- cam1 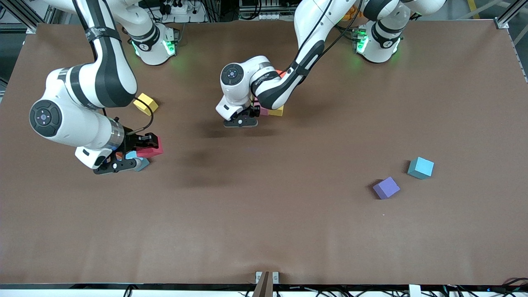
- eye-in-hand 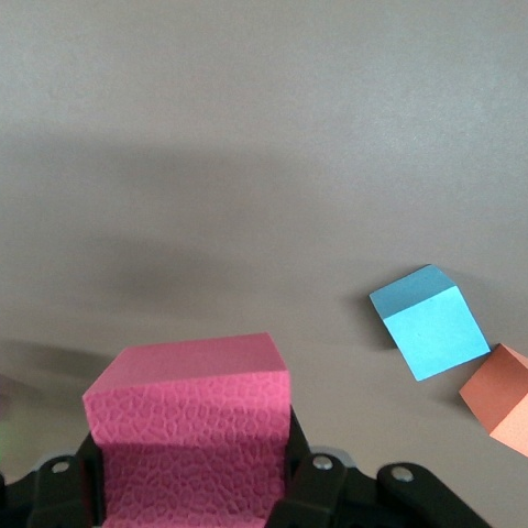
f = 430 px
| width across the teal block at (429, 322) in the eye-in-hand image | 5.8 cm |
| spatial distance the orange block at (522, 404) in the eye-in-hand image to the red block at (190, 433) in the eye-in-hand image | 31.3 cm |
